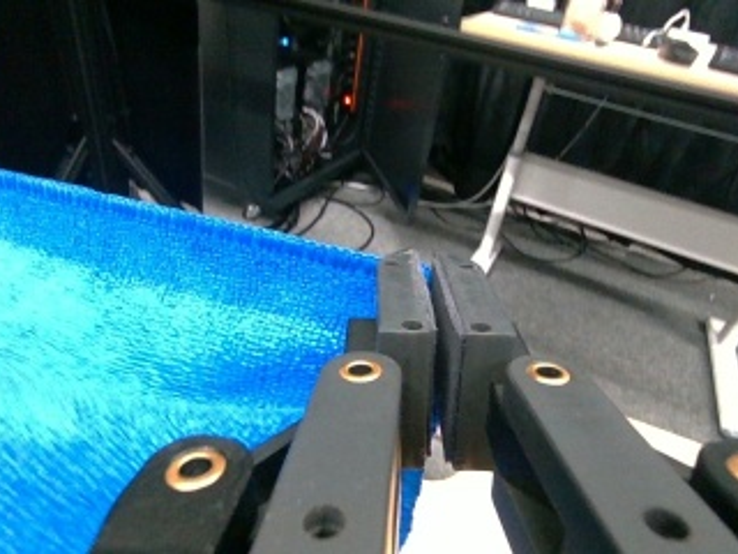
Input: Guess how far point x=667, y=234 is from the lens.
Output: 54.0 inches.
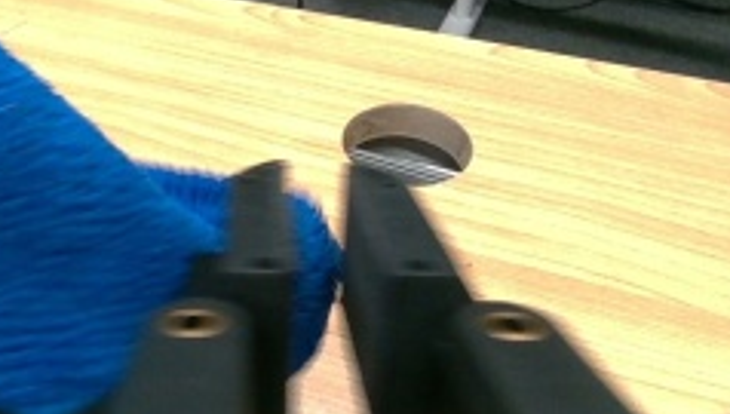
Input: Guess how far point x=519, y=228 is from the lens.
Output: 9.4 inches.
